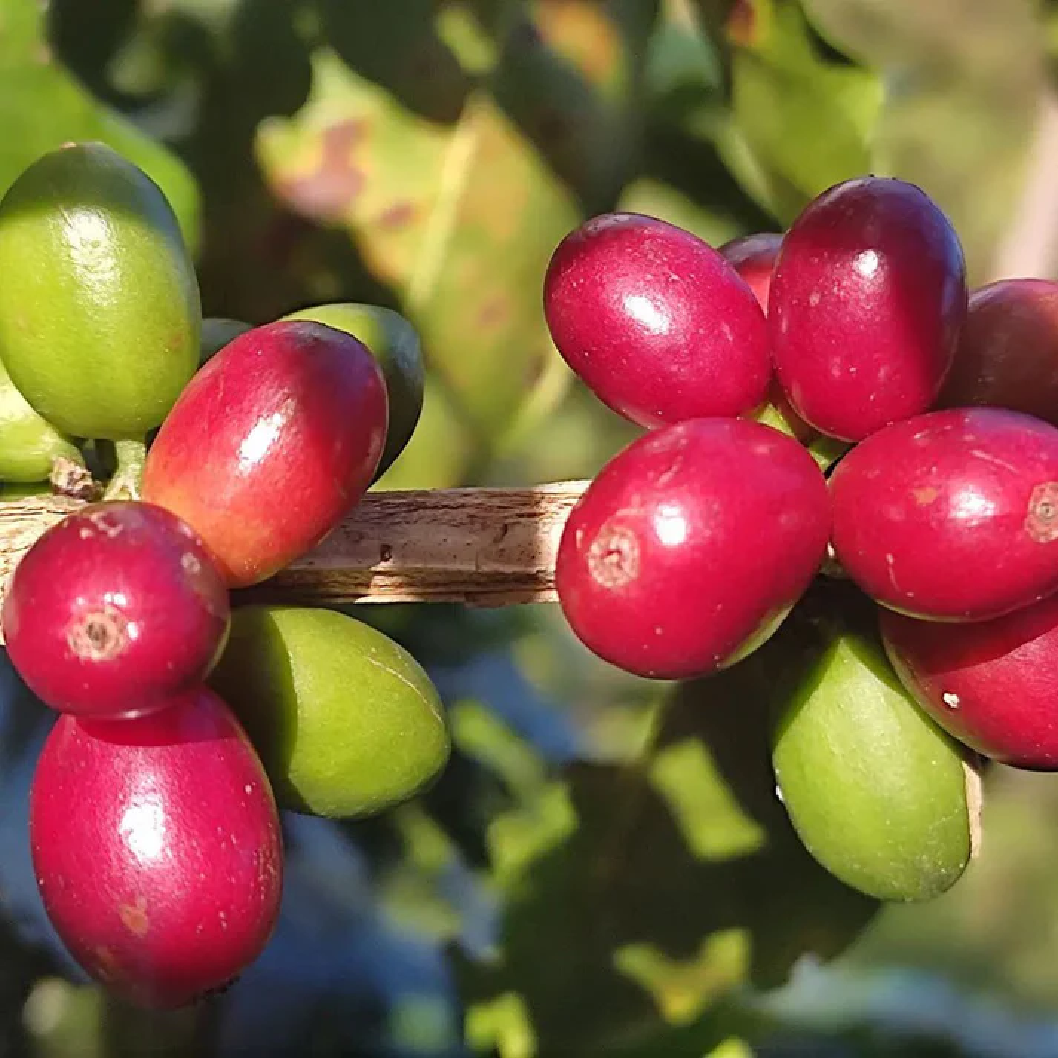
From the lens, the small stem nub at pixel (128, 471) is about 10.3 centimetres away.
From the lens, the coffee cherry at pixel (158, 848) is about 8.9 centimetres away.
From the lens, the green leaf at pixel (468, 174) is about 14.4 centimetres away.
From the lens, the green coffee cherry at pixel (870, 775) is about 10.3 centimetres away.
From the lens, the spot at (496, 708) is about 15.4 centimetres away.
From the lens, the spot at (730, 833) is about 14.4 centimetres away.
